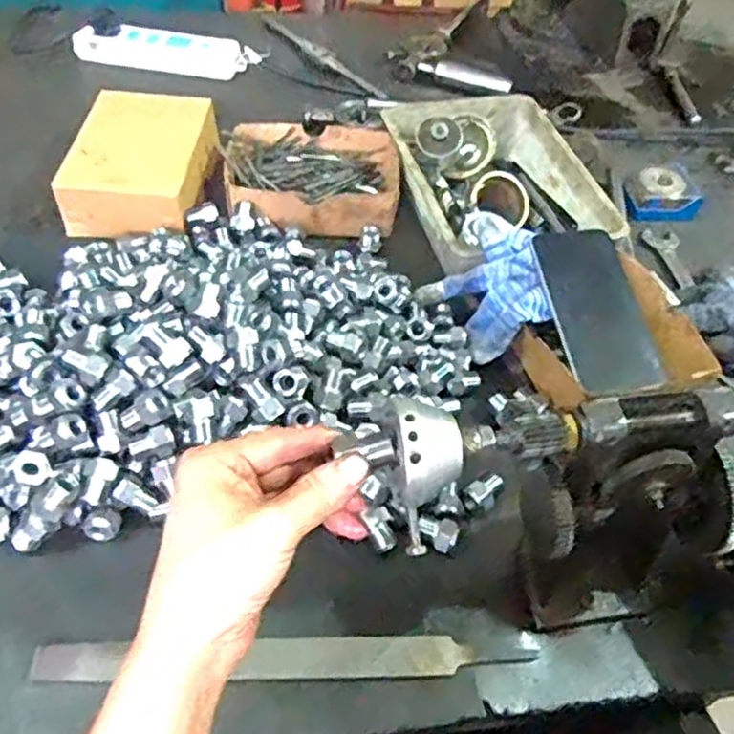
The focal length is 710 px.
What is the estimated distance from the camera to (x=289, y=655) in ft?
1.423

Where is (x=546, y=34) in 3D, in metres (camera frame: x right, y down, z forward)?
(0.258, -0.478, 1.025)

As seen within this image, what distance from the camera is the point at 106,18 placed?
89.1 centimetres

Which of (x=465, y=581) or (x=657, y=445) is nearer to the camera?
(x=657, y=445)

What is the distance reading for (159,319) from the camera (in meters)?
0.496

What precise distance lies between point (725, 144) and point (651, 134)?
90mm

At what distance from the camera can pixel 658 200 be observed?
774 millimetres

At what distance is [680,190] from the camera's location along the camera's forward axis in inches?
30.64

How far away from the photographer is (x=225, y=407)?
19.14 inches

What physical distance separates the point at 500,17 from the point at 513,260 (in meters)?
0.619

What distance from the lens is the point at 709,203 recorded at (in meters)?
0.806

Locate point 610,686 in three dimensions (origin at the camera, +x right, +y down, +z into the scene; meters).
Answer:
(0.153, 0.202, 0.449)

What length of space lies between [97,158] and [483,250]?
37.9cm

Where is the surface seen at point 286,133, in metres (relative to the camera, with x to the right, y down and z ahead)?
(-0.085, -0.247, 0.752)

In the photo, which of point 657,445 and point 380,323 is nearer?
point 657,445

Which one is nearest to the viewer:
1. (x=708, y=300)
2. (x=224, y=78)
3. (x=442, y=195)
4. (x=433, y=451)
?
(x=433, y=451)

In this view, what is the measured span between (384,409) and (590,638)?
20.4cm

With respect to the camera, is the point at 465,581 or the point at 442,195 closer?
the point at 465,581

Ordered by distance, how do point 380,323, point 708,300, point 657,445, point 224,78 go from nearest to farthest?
point 657,445 < point 380,323 < point 708,300 < point 224,78

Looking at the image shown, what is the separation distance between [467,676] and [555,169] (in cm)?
51.5

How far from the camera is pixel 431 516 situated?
1.615ft

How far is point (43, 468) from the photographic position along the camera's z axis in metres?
0.470

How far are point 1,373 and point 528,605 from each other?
40.7cm
